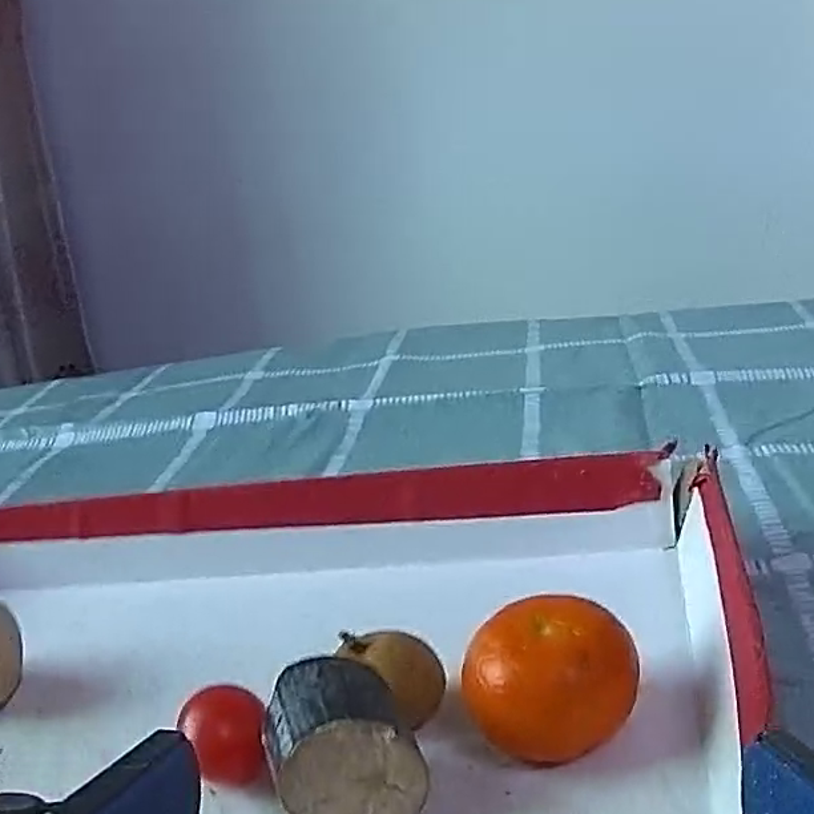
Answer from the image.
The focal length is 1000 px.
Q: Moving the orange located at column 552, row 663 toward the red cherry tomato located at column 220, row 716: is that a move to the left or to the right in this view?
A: Left
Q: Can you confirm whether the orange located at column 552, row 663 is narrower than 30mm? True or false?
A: False
